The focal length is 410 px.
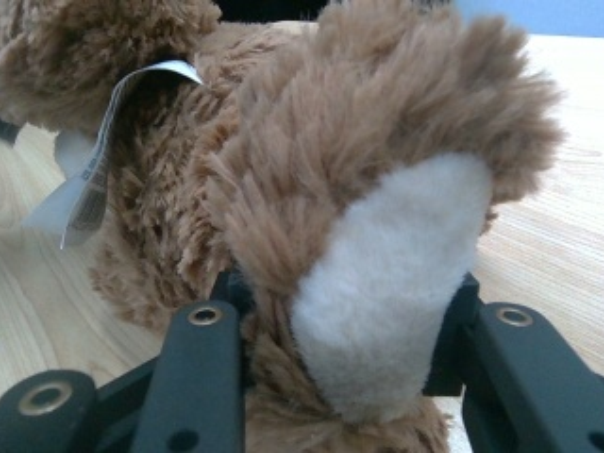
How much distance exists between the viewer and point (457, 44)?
2.85 inches

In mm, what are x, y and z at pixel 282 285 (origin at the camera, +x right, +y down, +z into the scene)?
(-4, 11, 77)

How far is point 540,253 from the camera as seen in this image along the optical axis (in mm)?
197

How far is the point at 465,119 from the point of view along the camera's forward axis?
7.2cm

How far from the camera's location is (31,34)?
132 millimetres

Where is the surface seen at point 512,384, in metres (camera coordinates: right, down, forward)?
(0.029, 0.022, 0.057)

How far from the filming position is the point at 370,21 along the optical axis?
79 millimetres

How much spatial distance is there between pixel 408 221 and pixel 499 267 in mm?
144

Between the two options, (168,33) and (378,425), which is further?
(168,33)

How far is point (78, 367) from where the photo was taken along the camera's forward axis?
0.628 feet

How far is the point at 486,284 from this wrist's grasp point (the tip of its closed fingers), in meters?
0.109

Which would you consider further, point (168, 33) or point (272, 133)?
point (168, 33)

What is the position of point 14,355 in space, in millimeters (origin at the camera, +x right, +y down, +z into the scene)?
(-145, 65, 204)

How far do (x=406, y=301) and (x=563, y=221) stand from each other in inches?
7.11

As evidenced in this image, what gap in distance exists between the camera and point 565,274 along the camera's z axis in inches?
7.25

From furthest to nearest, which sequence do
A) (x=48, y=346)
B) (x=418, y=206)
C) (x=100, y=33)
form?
(x=48, y=346) → (x=100, y=33) → (x=418, y=206)

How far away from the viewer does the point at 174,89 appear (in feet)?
0.434

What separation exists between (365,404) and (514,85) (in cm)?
6.5

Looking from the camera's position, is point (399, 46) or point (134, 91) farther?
point (134, 91)

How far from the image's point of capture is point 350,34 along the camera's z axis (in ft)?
0.260

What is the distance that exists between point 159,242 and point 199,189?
0.033 meters

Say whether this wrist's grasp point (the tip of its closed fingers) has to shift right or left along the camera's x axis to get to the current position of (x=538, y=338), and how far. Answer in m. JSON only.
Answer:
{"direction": "right", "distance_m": 0.029}

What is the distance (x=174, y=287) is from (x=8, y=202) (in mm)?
305

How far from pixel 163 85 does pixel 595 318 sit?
188 millimetres

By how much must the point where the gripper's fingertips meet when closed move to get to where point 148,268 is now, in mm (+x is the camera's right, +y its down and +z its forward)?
(-58, 7, 20)

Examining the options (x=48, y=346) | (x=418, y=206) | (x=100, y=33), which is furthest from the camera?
(x=48, y=346)

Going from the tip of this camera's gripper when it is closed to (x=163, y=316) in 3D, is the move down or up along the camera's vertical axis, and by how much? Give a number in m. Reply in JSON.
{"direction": "down", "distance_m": 0.025}
